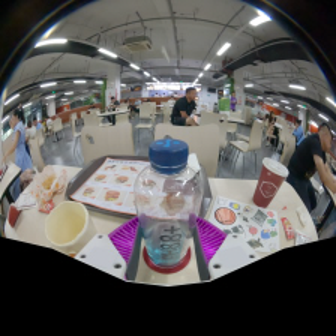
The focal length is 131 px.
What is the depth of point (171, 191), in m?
0.086
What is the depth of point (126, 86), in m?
6.205
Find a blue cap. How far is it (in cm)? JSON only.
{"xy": [168, 153], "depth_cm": 8.2}
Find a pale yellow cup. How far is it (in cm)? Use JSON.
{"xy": [65, 225], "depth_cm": 16.1}
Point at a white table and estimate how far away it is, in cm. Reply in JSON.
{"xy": [240, 192], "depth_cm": 36.2}
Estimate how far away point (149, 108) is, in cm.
344.2
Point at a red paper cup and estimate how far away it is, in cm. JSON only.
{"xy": [270, 182], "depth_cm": 25.5}
